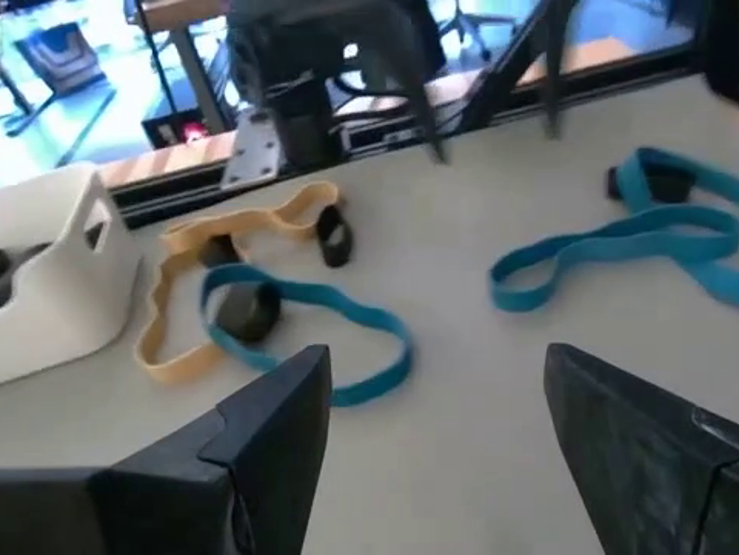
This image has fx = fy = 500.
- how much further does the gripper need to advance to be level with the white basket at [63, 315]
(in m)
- approx. 0.184 m
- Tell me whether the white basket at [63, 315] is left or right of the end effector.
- left
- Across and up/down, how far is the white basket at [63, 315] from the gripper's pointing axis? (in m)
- 0.214 m to the left and 0.068 m down
